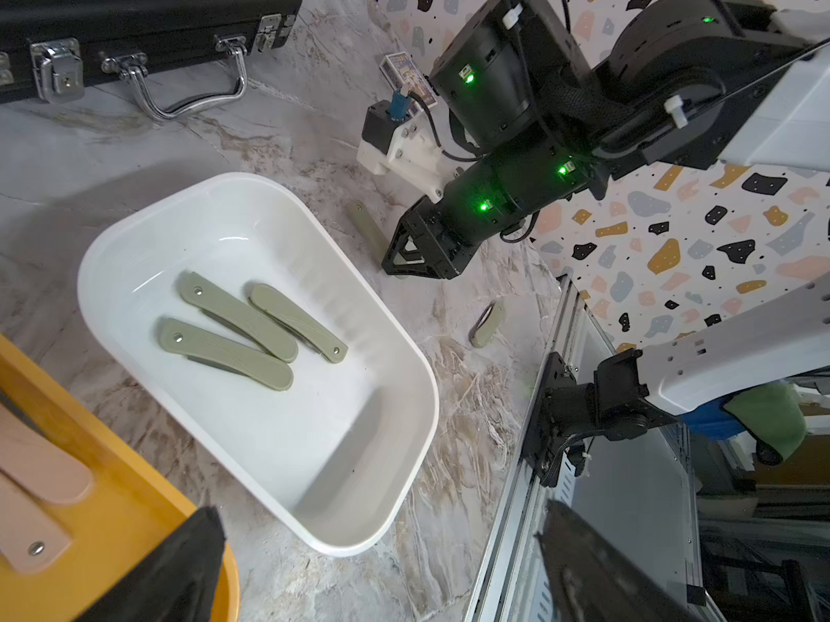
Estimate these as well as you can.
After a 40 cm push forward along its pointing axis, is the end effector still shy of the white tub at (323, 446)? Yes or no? no
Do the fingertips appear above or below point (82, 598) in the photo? above
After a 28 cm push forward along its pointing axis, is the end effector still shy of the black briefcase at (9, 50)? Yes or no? no
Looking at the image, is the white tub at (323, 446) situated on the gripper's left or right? left
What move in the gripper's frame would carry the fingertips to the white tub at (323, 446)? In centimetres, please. left by 4.9, then down by 12.9, then forward by 15.4
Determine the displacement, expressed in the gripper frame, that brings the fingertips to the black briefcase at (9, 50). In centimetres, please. left by 21.5, then up by 12.9, then forward by 18.5
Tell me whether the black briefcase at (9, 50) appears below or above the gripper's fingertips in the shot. above
